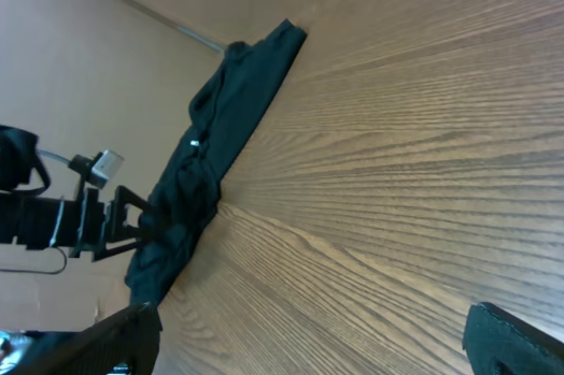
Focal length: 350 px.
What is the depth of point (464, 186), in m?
0.258
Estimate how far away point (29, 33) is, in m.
0.748
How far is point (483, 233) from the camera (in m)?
0.234
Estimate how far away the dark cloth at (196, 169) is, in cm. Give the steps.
Physical size: about 56.6 cm
Edges: (130, 299), (263, 41)
Apparent size = sqrt((263 - 130)^2 + (299 - 41)^2) = 290 px
Distance = focal length * physical size / apparent size = 350 * 56.6 / 290 = 68.3 cm
